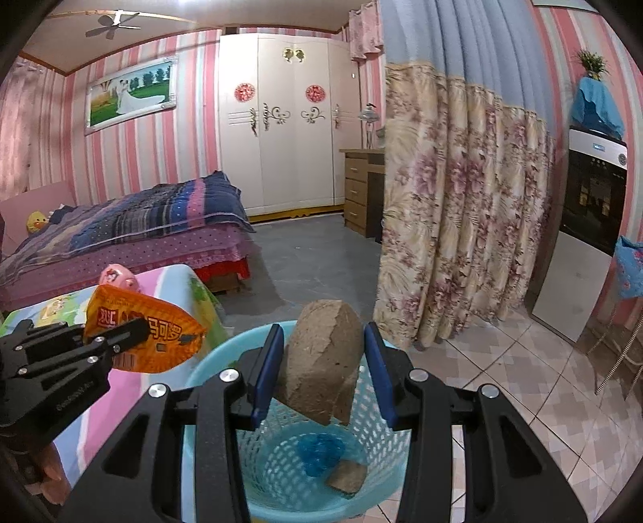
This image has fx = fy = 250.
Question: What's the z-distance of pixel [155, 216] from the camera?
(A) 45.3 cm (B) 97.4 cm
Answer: (B) 97.4 cm

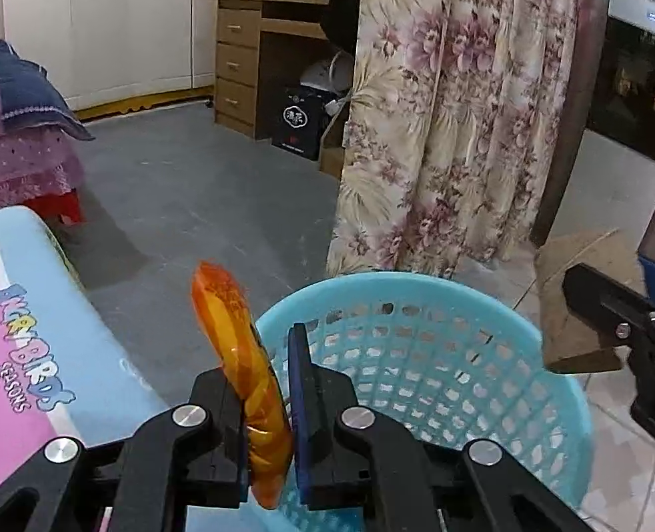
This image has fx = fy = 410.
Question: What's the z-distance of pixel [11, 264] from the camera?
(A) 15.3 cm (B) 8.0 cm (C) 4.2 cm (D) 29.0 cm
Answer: (D) 29.0 cm

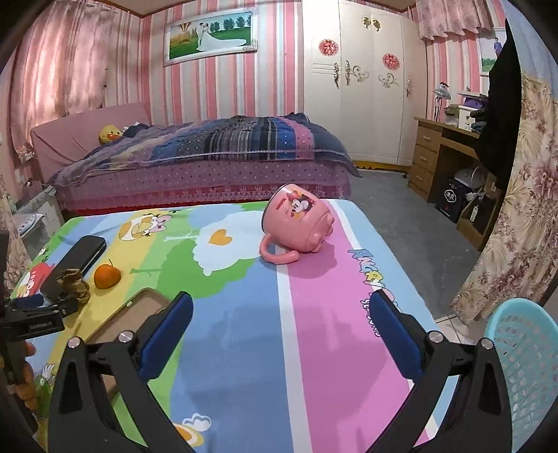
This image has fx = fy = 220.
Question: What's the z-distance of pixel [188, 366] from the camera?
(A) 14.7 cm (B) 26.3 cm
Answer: (A) 14.7 cm

